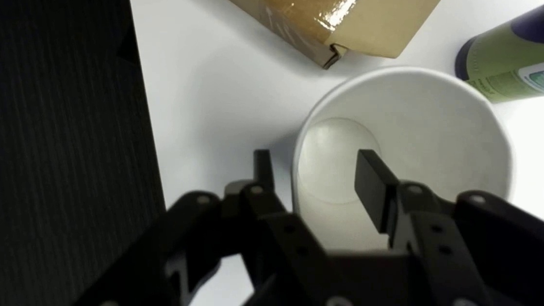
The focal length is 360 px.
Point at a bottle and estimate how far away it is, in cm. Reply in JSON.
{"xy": [511, 61], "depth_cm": 20.9}
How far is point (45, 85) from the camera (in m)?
1.004
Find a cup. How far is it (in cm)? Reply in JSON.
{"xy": [438, 117], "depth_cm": 17.0}
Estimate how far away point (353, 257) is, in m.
0.095
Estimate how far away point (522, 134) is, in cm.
25.8
